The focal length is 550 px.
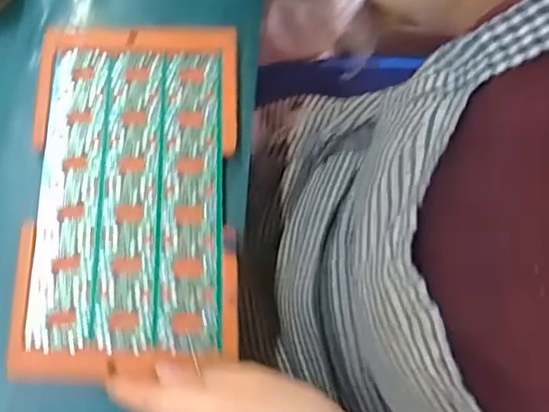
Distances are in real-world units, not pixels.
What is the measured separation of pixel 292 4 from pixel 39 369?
2.255 feet

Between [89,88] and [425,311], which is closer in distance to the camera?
[425,311]

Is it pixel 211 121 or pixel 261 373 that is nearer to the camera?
pixel 261 373

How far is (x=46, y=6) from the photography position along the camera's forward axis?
0.39 metres

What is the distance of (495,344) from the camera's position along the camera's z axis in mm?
234

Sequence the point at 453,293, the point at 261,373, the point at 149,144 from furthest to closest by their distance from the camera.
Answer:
the point at 149,144, the point at 261,373, the point at 453,293

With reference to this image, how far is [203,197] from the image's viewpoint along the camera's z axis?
0.36 m

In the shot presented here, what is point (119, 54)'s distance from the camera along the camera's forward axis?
37.8 cm

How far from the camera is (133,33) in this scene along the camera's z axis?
1.252ft

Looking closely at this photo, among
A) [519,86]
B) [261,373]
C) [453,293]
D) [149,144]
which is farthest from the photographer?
[149,144]

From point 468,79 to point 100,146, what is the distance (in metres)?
0.22

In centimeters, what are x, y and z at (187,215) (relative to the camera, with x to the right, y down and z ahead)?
(-5.7, 0.6, 35.9)

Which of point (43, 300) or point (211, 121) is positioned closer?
point (43, 300)

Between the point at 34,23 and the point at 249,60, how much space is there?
0.17m

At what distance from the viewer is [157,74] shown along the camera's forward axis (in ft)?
1.25

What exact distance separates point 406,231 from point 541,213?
0.159 feet

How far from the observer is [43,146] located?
0.35 meters

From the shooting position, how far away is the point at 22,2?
0.40 m

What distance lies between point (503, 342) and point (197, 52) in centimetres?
26.1

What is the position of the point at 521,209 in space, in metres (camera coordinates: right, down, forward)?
(0.093, 0.000, 0.244)

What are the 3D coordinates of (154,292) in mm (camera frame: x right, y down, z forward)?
(-76, 54, 347)

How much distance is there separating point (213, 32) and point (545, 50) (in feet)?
0.69

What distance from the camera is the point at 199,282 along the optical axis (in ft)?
1.15
